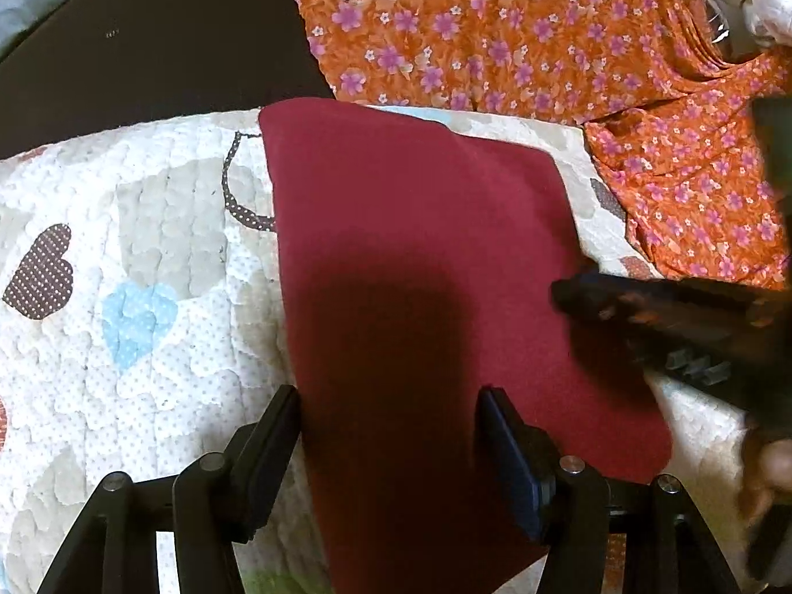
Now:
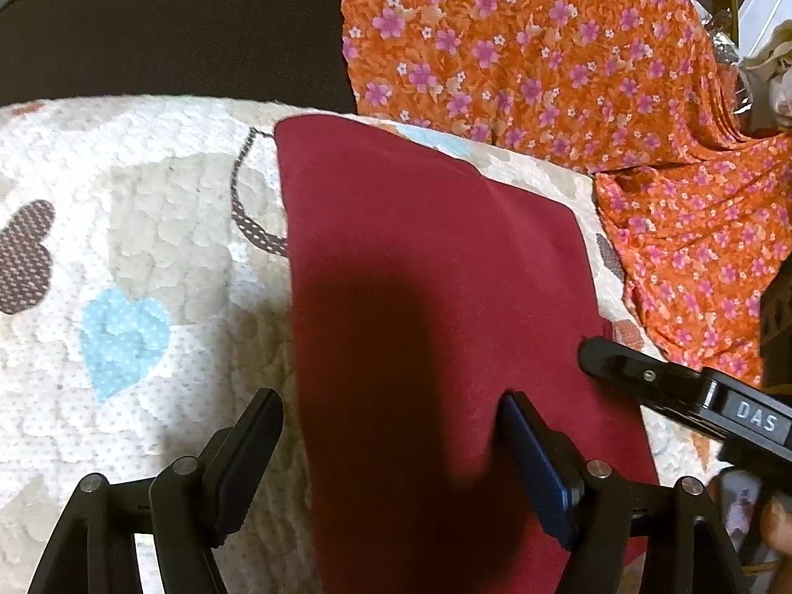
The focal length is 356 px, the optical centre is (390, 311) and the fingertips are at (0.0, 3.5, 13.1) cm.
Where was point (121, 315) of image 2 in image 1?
[135, 301]
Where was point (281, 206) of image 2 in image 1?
[268, 191]
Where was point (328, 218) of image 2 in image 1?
[312, 197]
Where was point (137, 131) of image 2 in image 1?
[135, 153]
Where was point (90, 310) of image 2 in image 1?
[109, 302]
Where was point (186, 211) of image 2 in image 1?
[185, 209]
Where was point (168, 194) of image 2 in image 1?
[168, 198]
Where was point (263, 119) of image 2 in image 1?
[247, 123]
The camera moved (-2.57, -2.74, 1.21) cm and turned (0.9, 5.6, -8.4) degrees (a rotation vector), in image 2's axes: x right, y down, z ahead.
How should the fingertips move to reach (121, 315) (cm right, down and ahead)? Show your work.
Match in image 1: (135, 301)
Lens distortion: too large to triangulate
Depth ≈ 13.7 cm
Right of the camera ≈ -13.1 cm
Down from the camera ≈ 0.2 cm
Offset = (right, down, depth) - fingertips = (-13.1, 0.2, 13.7) - (0.0, 3.5, 13.1) = (-13.1, -3.3, 0.6) cm
If I closed now, would that point be between the fingertips? no
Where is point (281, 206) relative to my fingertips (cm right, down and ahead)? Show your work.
Match in image 1: (268, 191)
Lens distortion: too large to triangulate
Depth ≈ 20.7 cm
Right of the camera ≈ -6.8 cm
Down from the camera ≈ -6.5 cm
Offset = (right, down, depth) - fingertips = (-6.8, -6.5, 20.7) - (0.0, 3.5, 13.1) = (-6.8, -10.0, 7.6) cm
If I closed now, would that point be between the fingertips? no
